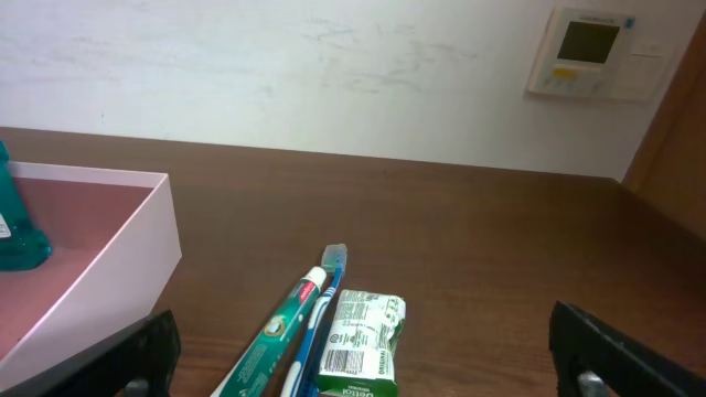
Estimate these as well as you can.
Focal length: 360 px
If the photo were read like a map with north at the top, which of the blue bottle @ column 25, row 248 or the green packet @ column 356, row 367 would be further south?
the green packet

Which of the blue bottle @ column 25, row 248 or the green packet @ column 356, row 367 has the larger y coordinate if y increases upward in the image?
the blue bottle

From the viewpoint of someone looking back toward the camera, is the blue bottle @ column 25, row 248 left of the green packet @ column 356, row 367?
no

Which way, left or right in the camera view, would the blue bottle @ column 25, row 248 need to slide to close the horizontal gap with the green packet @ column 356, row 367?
right

